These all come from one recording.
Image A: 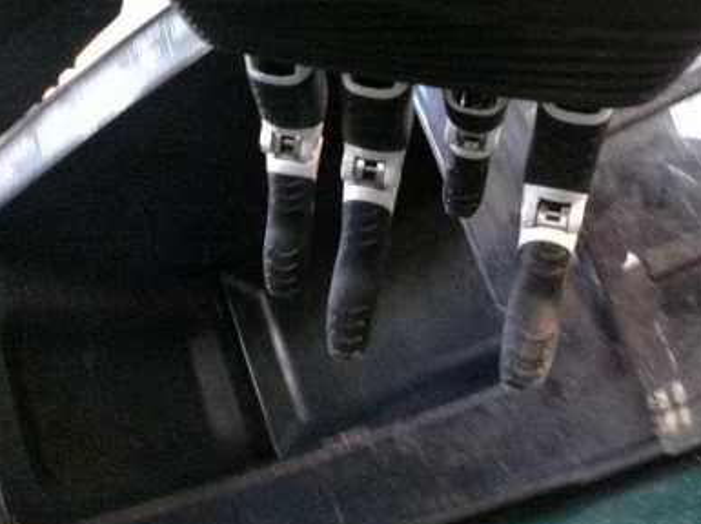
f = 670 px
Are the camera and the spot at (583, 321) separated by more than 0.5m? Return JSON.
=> {"value": false}
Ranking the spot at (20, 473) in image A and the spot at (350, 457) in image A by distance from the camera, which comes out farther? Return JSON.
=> {"value": "spot at (20, 473) in image A"}
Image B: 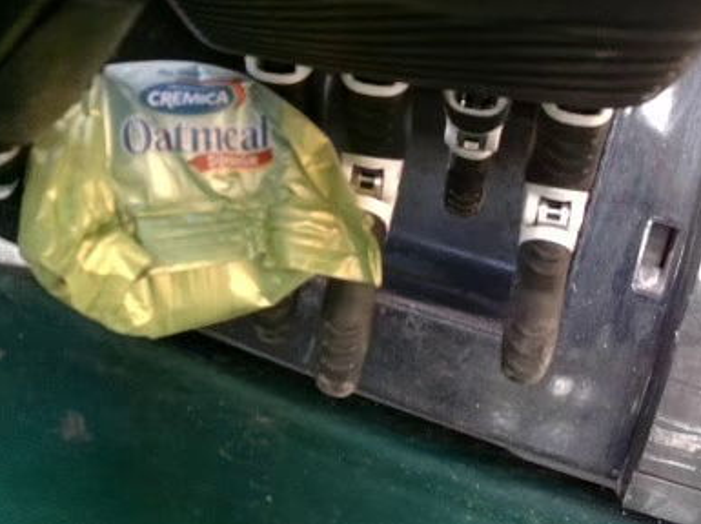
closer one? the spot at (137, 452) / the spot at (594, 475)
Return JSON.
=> {"value": "spot at (137, 452)"}
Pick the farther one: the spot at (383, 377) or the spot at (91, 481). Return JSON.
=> {"value": "spot at (383, 377)"}
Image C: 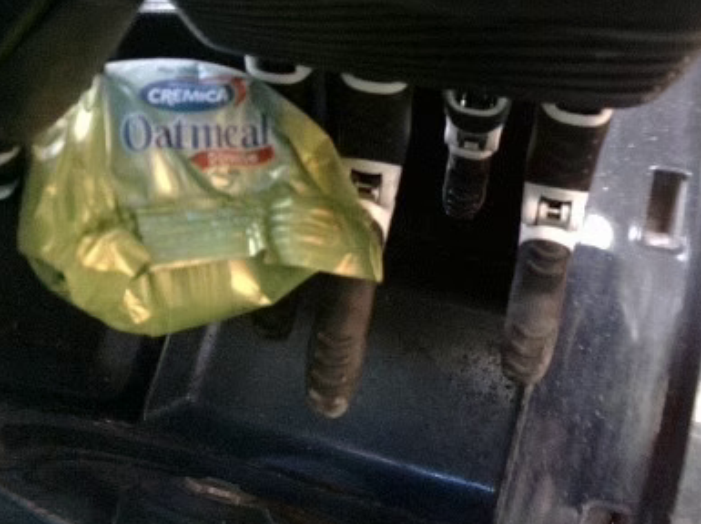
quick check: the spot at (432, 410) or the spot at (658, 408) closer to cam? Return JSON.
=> {"value": "spot at (658, 408)"}
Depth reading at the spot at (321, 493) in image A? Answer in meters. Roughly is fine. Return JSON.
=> {"value_m": 0.24}
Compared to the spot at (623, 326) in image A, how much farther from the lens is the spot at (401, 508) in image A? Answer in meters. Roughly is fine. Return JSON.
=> {"value_m": 0.06}
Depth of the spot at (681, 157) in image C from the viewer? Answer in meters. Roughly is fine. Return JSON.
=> {"value_m": 0.17}
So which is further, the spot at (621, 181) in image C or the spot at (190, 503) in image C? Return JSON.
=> {"value": "spot at (190, 503) in image C"}
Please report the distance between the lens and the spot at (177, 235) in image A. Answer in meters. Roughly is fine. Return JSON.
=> {"value_m": 0.45}
